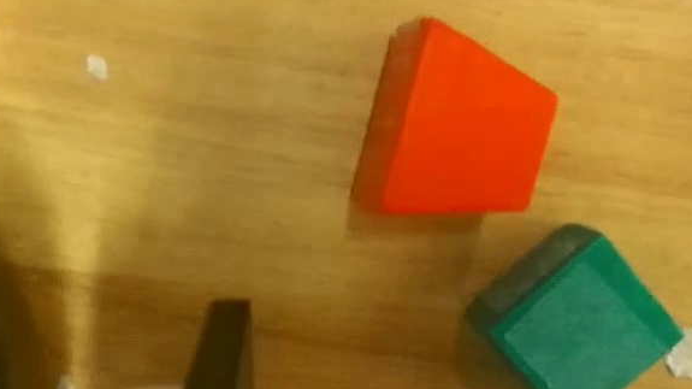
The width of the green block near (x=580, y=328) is 3 cm.
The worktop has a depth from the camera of 21 cm.
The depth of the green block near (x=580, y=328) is 20 cm.
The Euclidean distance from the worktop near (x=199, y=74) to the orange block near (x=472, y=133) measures 7 cm.
